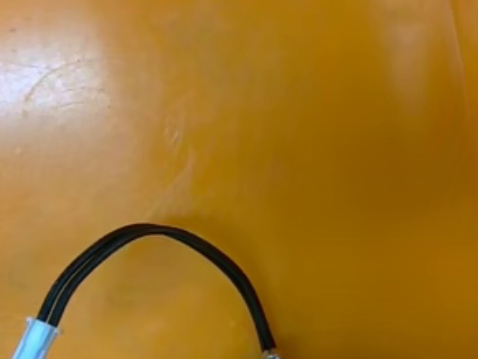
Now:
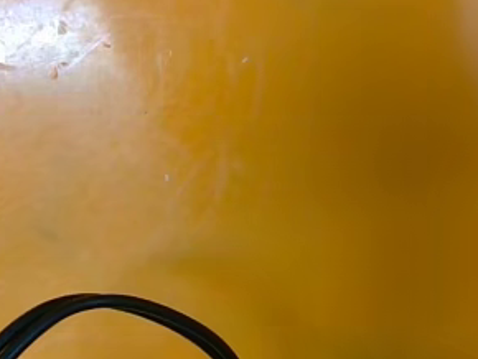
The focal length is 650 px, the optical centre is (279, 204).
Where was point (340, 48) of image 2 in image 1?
[258, 120]
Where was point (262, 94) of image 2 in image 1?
[195, 161]
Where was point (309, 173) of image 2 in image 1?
[237, 225]
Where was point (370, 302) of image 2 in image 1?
[296, 331]
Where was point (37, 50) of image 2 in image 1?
[5, 134]
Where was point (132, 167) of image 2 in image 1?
[88, 226]
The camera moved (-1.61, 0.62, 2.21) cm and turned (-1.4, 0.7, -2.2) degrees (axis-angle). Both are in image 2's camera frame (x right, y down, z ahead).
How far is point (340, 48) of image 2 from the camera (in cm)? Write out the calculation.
Match in image 1: (258, 120)
Lens distortion: small
Without the rotation = (258, 120) rotated by (1.4, -0.7, 2.2) degrees = (254, 103)
Parallax in x = 254 - 340 = -86 px
Pixels from centre = 254 - 279 = -25 px
Depth = (focal length * move right - pixels from centre * move ahead) / parallax = (650 * (-1.61) - (-25) * 2.21) / (-86) = (-1046.5 - (-55.25)) / (-86) = -991.25 / (-86) = 11.5 cm
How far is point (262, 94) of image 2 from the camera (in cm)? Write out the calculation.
Match in image 1: (195, 161)
Lens distortion: small
Without the rotation = (195, 161) rotated by (1.4, -0.7, 2.2) degrees = (189, 142)
Parallax in x = 189 - 262 = -73 px
Pixels from centre = 189 - 279 = -90 px
Depth = (focal length * move right - pixels from centre * move ahead) / parallax = (650 * (-1.61) - (-90) * 2.21) / (-73) = (-1046.5 - (-198.9)) / (-73) = -847.6 / (-73) = 11.6 cm
